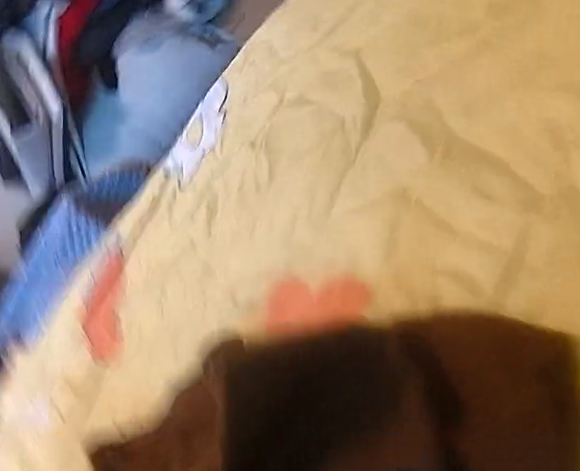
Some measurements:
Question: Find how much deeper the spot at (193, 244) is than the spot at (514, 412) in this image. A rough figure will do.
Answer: Approximately 10 inches.

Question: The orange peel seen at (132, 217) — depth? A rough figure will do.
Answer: I can't answer that: there isn't an orange peel in the photo.

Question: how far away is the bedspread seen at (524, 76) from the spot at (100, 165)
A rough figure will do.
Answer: My estimate is 69 inches.

